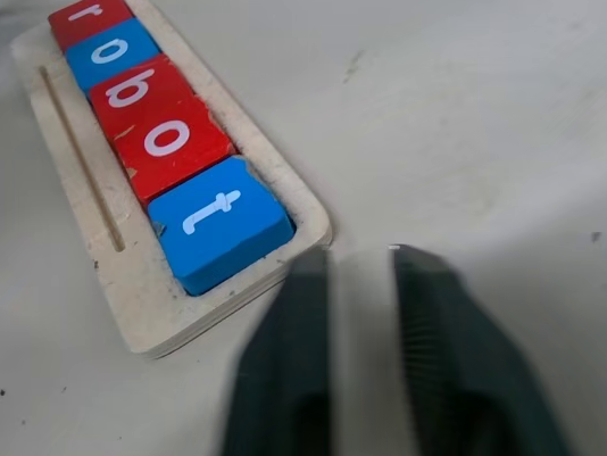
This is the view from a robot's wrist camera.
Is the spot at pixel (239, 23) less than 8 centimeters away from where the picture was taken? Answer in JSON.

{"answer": false}

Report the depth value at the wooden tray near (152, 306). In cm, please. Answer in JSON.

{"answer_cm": 11.3}

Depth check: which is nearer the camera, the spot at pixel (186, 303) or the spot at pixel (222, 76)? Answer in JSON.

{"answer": "spot at pixel (186, 303)"}

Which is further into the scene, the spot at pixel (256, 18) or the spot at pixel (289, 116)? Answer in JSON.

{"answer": "spot at pixel (256, 18)"}

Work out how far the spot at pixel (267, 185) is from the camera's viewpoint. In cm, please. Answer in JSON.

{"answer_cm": 12.7}

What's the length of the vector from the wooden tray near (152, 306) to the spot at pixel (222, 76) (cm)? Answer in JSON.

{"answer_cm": 8.8}

